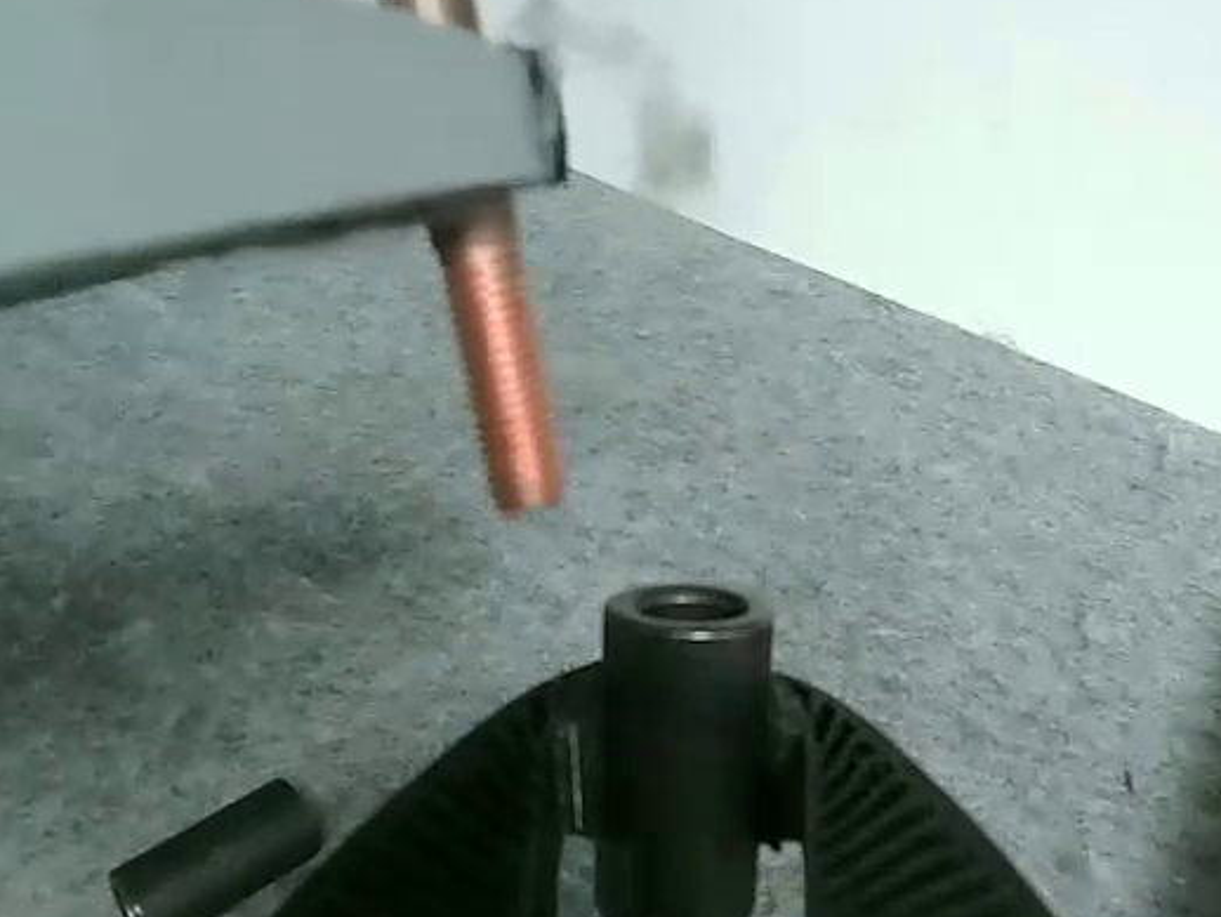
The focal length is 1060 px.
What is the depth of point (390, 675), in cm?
26.3
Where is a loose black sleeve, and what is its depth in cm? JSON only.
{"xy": [215, 861], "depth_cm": 20.2}
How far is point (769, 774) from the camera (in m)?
0.120
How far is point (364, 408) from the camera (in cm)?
35.5
